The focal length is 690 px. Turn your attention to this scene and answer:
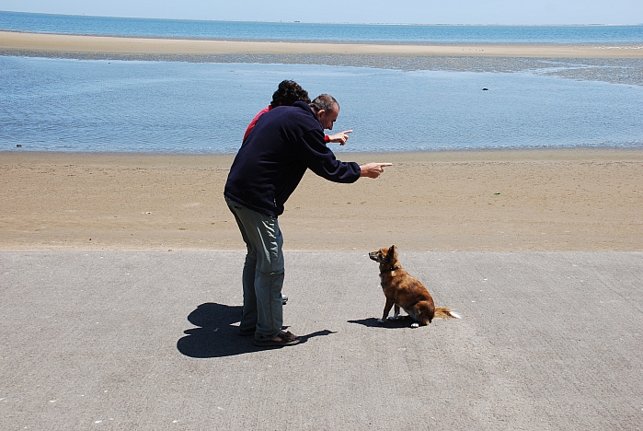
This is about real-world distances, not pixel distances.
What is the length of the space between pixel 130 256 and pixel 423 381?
3.71m

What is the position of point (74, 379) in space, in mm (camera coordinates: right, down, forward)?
(-1578, 1047, 4406)

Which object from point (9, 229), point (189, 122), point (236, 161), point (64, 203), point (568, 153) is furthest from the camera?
point (189, 122)

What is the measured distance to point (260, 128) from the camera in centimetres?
481

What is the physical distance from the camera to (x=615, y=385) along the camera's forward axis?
4.40 m

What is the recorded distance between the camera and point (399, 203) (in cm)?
1263

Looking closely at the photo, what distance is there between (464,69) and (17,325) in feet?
140

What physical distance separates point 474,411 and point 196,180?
1112 cm

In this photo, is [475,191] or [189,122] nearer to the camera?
[475,191]

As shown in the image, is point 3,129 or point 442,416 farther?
point 3,129

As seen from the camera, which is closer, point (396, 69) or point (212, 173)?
point (212, 173)

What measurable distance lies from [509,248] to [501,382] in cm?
485

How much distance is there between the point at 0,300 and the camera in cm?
574

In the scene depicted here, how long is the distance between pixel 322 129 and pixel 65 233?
6.39 m

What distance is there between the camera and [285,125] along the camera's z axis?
473cm

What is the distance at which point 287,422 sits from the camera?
13.0ft

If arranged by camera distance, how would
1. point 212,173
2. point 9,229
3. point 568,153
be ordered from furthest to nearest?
point 568,153, point 212,173, point 9,229

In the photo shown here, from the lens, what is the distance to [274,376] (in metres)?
4.53

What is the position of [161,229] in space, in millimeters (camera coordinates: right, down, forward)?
(-2423, 216, 10452)

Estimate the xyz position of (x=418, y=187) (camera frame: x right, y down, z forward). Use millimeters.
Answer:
(1960, -570, 13993)

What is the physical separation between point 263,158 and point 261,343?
1344 mm

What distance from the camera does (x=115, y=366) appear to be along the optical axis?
4.61m

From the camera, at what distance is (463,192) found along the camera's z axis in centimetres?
1346
